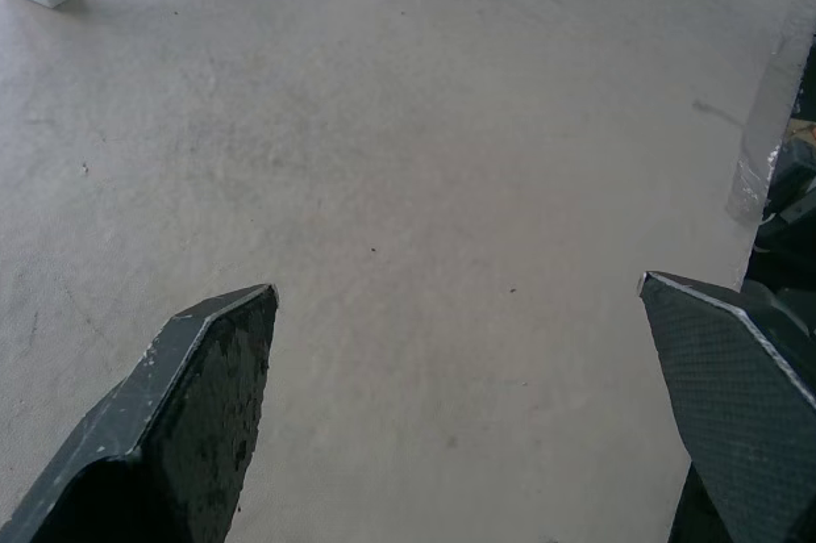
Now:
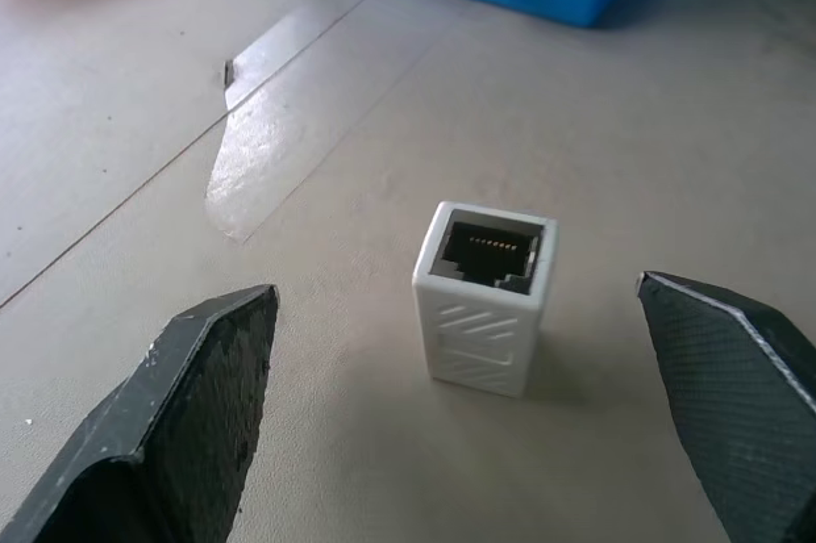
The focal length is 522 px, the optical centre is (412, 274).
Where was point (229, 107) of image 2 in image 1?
out of view
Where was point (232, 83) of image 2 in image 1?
out of view
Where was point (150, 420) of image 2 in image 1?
on the gripper
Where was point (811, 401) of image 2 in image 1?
on the gripper
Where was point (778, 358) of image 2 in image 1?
on the gripper
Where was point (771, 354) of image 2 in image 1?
on the gripper
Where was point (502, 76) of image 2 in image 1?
out of view
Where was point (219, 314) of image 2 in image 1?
on the gripper
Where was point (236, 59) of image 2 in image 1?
out of view
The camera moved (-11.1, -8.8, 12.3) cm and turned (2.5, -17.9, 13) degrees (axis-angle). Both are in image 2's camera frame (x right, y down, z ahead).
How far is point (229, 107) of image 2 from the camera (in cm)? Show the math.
In image 1: out of view, so can't triangulate
Estimated depth ≈ 18.2 cm
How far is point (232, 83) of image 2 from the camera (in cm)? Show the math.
In image 1: out of view, so can't triangulate
Estimated depth ≈ 19.1 cm
